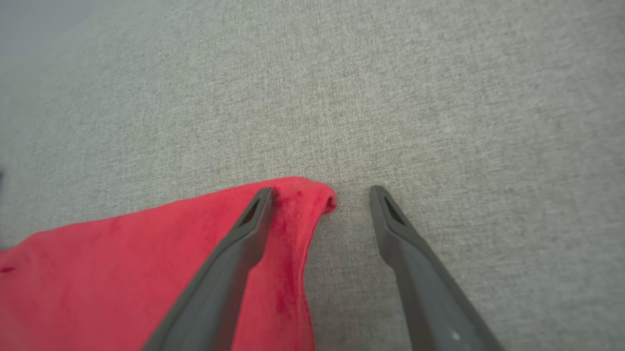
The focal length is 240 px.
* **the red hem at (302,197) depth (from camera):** 10.2 centimeters
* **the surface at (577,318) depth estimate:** 7.4 centimeters
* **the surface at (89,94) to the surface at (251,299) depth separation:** 7.0 centimeters
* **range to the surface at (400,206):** 9.5 centimeters
